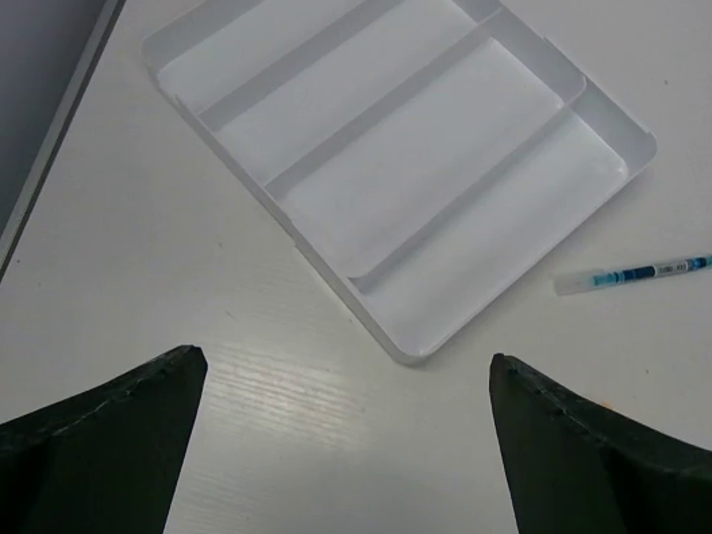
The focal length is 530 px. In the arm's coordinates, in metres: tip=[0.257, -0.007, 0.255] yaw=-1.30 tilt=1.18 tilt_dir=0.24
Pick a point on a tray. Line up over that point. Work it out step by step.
Tray: at (426, 143)
Going straight down, the gripper lands at: (329, 426)
Gap right in the image ≈ 0.074 m
Gap up in the image ≈ 0.231 m
Image right, in the arm's axes = (cos(yaw), sin(yaw)) = (cos(-1.30), sin(-1.30)) = (0.267, -0.964)
Image up, in the arm's axes = (-sin(yaw), cos(yaw)) = (0.964, 0.267)
Move = gap right · image right + gap up · image up = 0.074 · (0.267, -0.964) + 0.231 · (0.964, 0.267) = (0.242, -0.010) m
Target = tip + move = (0.257, -0.007) + (0.242, -0.010) = (0.499, -0.017) m
Length of the move = √(0.242² + (-0.010)²) = 0.242 m
Lined up before the move (within 0.02 m)? 0.242 ≥ 0.02, so no
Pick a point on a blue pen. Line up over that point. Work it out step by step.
Blue pen: at (582, 281)
Going straight down, the gripper lands at: (329, 426)
Gap right in the image ≈ 0.198 m
Gap up in the image ≈ 0.115 m
Image right, in the arm's axes = (cos(yaw), sin(yaw)) = (cos(-1.30), sin(-1.30)) = (0.267, -0.964)
Image up, in the arm's axes = (-sin(yaw), cos(yaw)) = (0.964, 0.267)
Move = gap right · image right + gap up · image up = 0.198 · (0.267, -0.964) + 0.115 · (0.964, 0.267) = (0.164, -0.160) m
Target = tip + move = (0.257, -0.007) + (0.164, -0.160) = (0.421, -0.167) m
Length of the move = √(0.164² + (-0.160)²) = 0.229 m
Lined up before the move (within 0.02 m)? 0.229 ≥ 0.02, so no
